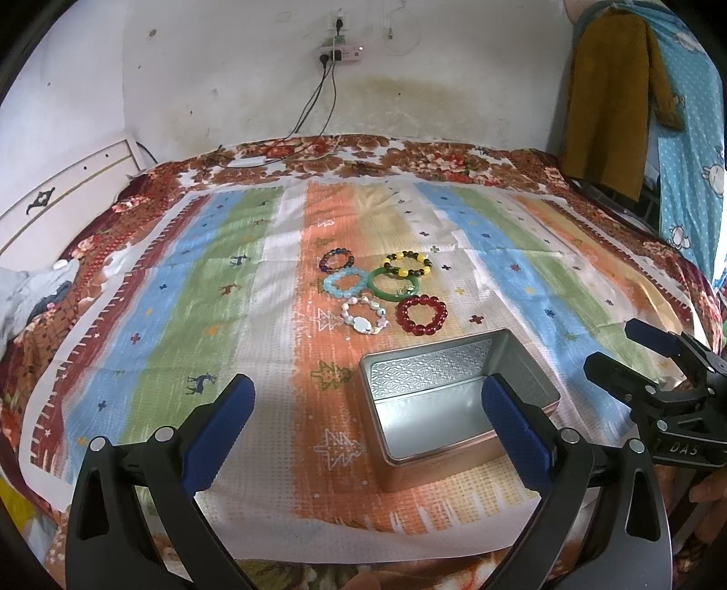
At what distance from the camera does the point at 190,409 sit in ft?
0.714

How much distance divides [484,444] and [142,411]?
1.033 ft

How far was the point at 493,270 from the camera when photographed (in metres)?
0.441

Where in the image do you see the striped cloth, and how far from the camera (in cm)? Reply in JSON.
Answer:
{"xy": [254, 290], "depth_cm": 36.9}

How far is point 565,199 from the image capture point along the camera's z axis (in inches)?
34.48

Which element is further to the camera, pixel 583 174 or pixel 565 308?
pixel 583 174

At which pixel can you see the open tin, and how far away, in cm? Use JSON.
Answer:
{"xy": [454, 399], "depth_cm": 25.1}

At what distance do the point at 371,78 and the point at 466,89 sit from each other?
1.377 ft

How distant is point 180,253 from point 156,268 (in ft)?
0.189

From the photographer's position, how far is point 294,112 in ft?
2.970

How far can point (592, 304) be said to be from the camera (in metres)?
0.383

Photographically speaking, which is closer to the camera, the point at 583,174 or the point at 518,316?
the point at 518,316

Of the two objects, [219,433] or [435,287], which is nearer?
[219,433]

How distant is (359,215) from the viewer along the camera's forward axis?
0.583 meters

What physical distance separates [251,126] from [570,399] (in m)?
1.267

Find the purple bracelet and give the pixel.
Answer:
(337, 261)

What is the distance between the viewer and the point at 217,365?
0.862ft

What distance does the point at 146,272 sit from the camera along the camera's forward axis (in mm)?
393

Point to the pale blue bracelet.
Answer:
[345,282]

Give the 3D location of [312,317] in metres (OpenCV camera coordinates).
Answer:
(-0.069, 0.021, 0.336)

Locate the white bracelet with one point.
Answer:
(363,317)

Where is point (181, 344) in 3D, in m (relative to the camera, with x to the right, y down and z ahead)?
(-0.225, 0.054, 0.280)

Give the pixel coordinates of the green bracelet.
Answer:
(392, 284)
